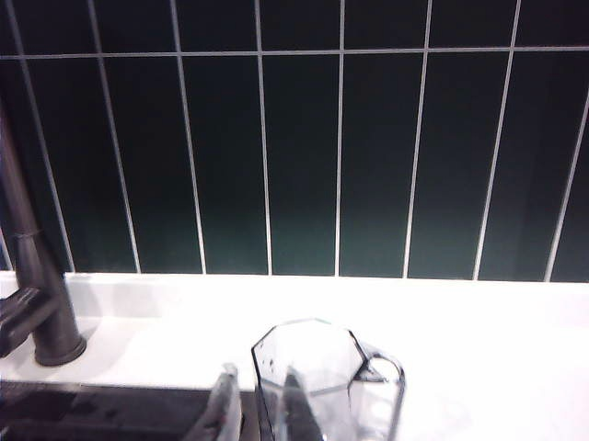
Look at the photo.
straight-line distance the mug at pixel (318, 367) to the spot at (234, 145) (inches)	9.4
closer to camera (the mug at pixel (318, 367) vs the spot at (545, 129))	mug at pixel (318, 367)
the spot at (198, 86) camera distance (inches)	16.0
